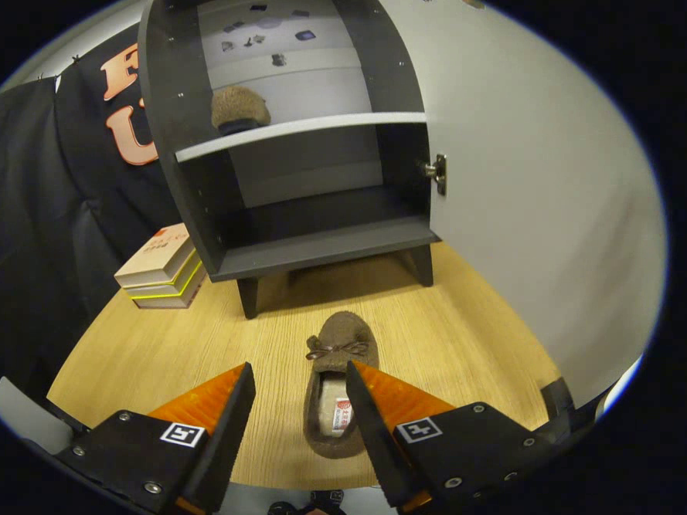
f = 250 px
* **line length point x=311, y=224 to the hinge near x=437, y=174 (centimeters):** 20.6
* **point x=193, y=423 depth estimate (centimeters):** 6.2
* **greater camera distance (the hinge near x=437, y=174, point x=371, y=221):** point x=371, y=221
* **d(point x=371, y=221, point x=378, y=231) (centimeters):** 3.4
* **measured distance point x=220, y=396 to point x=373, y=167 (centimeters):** 51.0
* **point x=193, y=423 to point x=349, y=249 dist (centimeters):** 26.8
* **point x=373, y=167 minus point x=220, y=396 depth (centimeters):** 40.6
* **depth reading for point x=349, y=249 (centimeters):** 30.9
